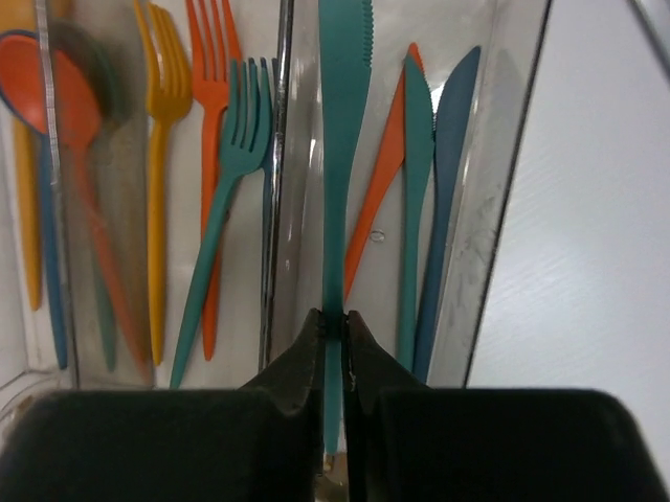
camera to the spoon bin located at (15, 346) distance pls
236 mm
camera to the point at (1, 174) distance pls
205 mm
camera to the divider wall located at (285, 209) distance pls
199 mm
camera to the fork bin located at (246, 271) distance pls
210 mm
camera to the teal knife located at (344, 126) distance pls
115 mm
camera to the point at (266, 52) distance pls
180 mm
